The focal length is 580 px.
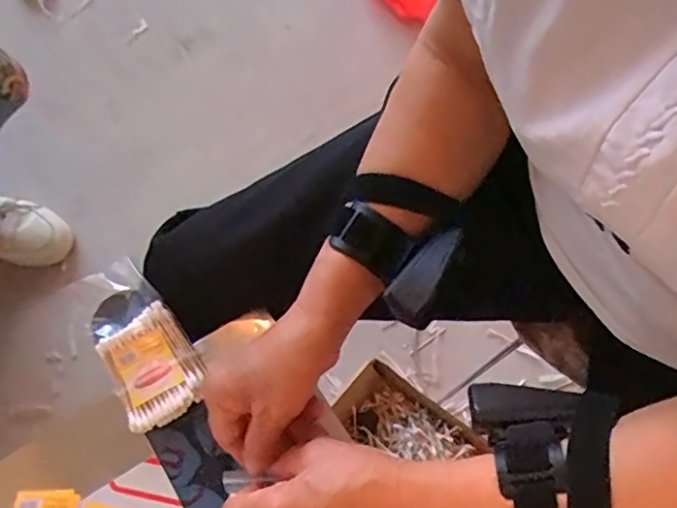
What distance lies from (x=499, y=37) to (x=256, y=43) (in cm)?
90.3

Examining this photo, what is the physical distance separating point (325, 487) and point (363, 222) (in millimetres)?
164

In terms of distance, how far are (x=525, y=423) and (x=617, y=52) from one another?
208mm

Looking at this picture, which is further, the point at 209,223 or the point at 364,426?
the point at 364,426

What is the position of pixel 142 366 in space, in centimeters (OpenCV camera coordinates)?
(-14.3, 8.2, 42.2)

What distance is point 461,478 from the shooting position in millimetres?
310

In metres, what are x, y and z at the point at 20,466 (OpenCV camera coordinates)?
(-0.227, 0.152, 0.414)

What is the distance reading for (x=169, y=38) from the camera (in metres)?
1.101

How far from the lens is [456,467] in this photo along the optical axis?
1.036 feet

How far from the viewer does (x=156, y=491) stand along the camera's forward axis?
0.410 meters

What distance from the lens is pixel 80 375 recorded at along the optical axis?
0.906 meters

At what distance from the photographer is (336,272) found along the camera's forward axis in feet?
1.243

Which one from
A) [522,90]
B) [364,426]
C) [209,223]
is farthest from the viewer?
[364,426]

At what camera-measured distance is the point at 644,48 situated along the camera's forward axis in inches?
8.78

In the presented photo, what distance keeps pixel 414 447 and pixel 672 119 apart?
66.8cm

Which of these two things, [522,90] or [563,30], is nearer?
[563,30]

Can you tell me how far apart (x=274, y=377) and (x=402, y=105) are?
7.77 inches

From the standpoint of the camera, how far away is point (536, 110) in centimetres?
27.1

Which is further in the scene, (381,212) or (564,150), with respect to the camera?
(381,212)

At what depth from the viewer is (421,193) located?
0.386m

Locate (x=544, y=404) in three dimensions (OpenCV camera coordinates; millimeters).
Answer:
(123, 90, 341)

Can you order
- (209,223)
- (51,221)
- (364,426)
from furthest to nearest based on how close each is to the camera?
(51,221)
(364,426)
(209,223)

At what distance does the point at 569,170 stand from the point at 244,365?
0.748 feet
